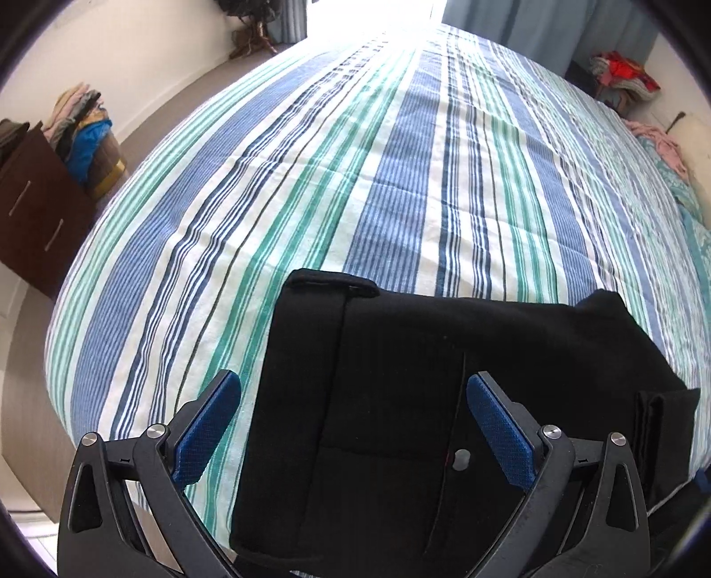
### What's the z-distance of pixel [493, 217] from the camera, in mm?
238 millimeters.

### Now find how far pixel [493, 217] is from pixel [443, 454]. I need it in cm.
22.2 centimeters.

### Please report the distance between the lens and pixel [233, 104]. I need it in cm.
29.1 centimeters.

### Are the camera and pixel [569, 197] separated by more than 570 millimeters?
No.

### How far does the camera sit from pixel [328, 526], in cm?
9.2 centimeters.

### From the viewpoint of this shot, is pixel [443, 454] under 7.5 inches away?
Yes.

